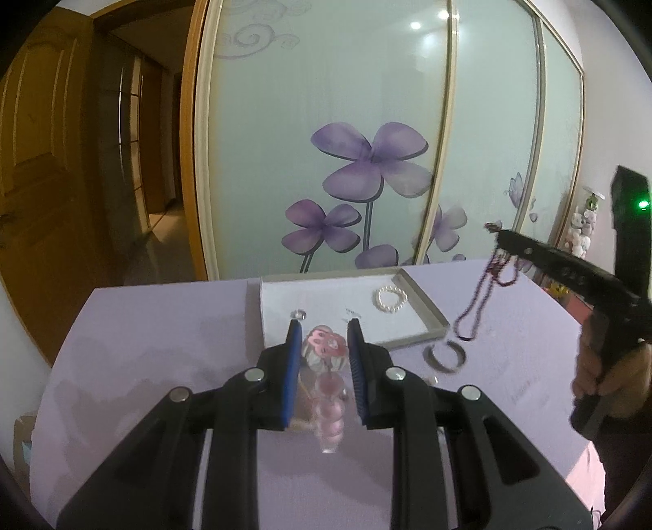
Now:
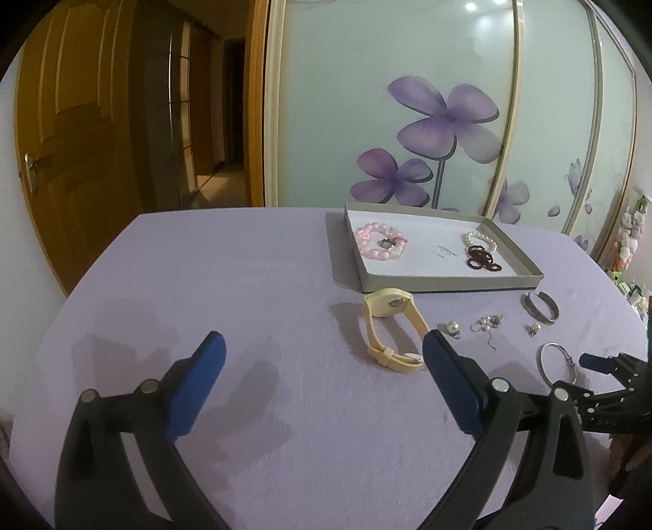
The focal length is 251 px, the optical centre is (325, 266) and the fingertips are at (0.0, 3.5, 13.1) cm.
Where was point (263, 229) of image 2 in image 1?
[191, 305]
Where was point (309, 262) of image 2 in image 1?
[227, 339]
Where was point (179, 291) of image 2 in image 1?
[130, 369]
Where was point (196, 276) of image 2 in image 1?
[141, 355]
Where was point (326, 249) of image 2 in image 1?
[242, 325]
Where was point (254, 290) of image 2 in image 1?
[184, 367]
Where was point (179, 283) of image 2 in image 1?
[130, 361]
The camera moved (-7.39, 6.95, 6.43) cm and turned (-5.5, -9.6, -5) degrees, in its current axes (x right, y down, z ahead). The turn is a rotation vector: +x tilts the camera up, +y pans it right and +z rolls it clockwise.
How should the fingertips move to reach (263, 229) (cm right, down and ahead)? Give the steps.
Same point in image 1: (191, 305)
Lens distortion: too large to triangulate
Depth by eye ~ 36.3 cm
Right of the camera ~ -9.2 cm
Down from the camera ~ -5.5 cm
From the fingertips = (right, down, depth) - fingertips = (-9.2, -5.5, 36.3) - (0.0, 3.5, 13.1) = (-9.2, -9.0, 23.2) cm
Would the fingertips close on that exact spot? no
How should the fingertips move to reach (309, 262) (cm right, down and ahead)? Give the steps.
Same point in image 1: (227, 339)
Lens distortion: too large to triangulate
Depth by eye ~ 30.7 cm
Right of the camera = (x - centre x) * depth / focal length = (309 - 325) * 30.7 / 251 = -2.0 cm
Down from the camera = (y - centre y) * depth / focal length = (262 - 266) * 30.7 / 251 = -0.5 cm
From the fingertips = (right, down, depth) - fingertips = (-2.0, -0.5, 30.7) - (0.0, 3.5, 13.1) = (-2.0, -4.0, 17.6) cm
Would the fingertips close on that exact spot? no
